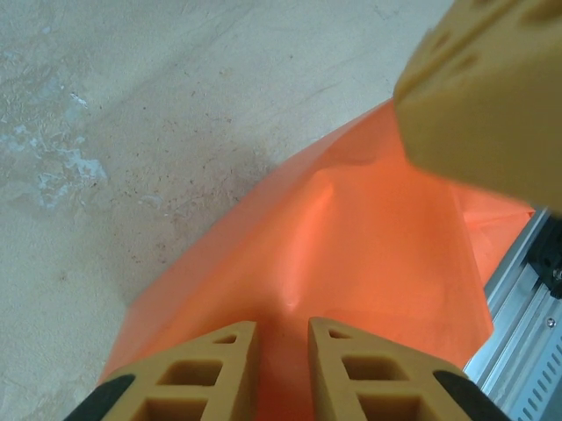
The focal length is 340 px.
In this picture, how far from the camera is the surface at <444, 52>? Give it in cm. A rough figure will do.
It's roughly 6 centimeters from the lens.
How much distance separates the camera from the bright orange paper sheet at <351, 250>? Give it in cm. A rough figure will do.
It's about 10 centimeters away.
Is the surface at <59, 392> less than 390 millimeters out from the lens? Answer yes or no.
Yes
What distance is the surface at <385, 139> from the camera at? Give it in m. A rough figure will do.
It's roughly 0.11 meters from the lens.
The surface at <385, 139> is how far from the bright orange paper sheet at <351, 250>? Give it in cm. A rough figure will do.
About 4 centimeters, straight-line.
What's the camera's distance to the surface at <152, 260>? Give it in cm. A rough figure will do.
Around 23 centimeters.
